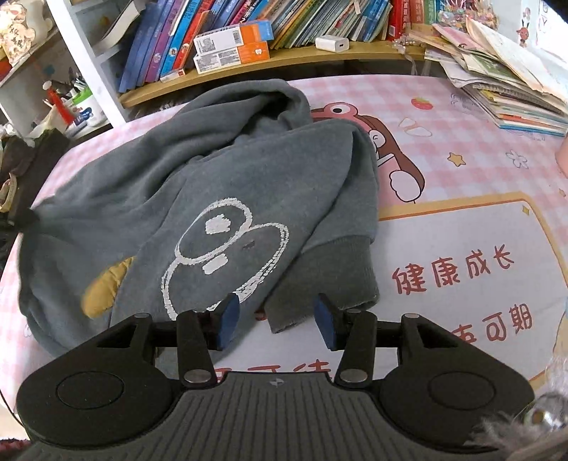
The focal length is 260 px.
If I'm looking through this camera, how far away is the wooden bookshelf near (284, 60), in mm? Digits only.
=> 423
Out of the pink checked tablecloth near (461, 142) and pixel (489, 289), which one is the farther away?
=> pink checked tablecloth near (461, 142)
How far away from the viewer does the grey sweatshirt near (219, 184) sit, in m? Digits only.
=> 0.247
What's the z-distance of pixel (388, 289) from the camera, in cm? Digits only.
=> 19.9
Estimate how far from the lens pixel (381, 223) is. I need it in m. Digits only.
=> 0.235
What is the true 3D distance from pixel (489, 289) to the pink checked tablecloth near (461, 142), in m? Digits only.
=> 0.215
